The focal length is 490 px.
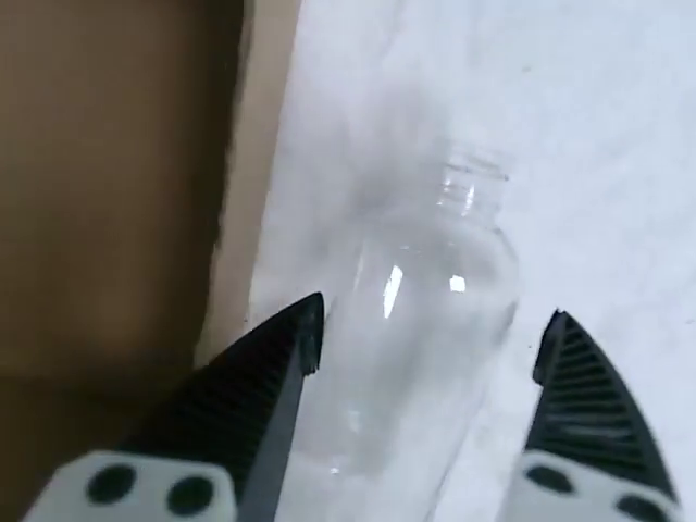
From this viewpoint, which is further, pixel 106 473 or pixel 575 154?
pixel 575 154

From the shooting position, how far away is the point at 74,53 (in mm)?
130

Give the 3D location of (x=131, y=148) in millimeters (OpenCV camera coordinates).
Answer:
(-63, -31, 136)

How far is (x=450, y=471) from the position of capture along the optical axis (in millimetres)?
156

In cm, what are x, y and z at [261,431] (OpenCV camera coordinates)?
(-1.8, 3.1, 9.0)

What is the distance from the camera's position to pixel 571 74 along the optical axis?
125mm

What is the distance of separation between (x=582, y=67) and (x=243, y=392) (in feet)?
0.370

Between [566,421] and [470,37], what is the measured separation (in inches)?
3.63

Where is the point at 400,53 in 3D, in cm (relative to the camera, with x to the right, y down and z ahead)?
(1.1, -5.3, 12.5)

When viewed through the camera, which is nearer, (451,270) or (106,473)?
(106,473)

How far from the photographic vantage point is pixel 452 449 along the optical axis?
0.496 ft

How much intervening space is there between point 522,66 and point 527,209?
0.037 metres

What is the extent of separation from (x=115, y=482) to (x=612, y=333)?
0.424 ft

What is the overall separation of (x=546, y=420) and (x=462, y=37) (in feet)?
0.302

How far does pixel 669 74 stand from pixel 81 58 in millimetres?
153

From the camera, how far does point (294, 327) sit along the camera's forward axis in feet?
0.396

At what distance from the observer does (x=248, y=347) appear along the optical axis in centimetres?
11.3

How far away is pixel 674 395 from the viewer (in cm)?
14.5

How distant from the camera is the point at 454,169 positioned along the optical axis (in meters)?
0.132

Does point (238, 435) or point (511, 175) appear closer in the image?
point (238, 435)

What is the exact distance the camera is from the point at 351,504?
156mm
